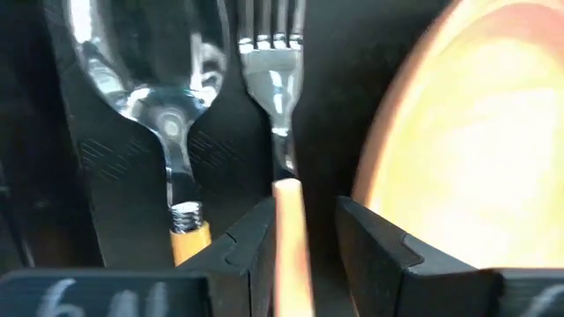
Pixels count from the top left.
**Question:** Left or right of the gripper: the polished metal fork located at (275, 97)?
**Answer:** left

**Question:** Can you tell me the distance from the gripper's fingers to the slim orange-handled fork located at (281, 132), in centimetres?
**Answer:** 3.2

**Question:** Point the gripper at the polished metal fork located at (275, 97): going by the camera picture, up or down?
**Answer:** up

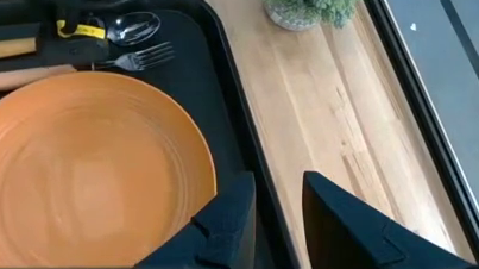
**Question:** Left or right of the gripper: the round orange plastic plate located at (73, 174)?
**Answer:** left

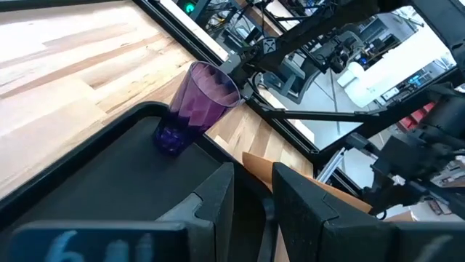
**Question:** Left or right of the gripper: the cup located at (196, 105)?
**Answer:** left

